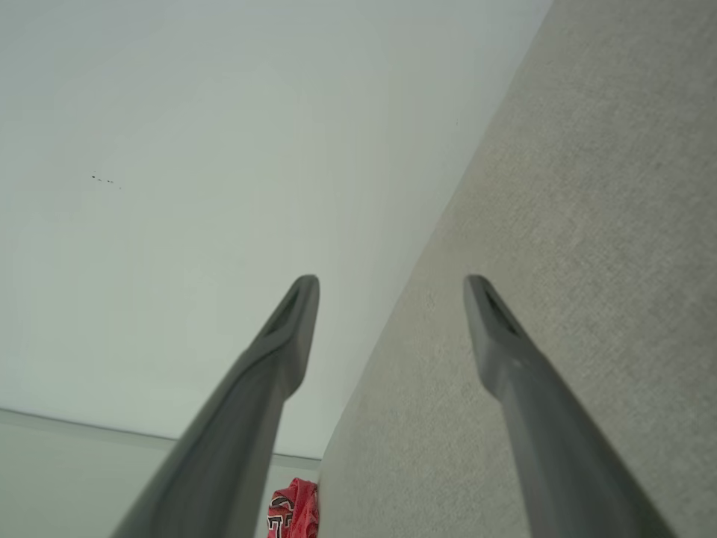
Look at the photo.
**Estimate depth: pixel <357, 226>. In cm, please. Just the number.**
66.1

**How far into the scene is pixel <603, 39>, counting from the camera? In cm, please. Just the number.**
21.7

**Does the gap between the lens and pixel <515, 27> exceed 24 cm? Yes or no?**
Yes

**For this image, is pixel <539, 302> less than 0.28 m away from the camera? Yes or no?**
Yes

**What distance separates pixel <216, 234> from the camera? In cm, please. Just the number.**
68.6

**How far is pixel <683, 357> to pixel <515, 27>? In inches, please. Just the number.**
20.5

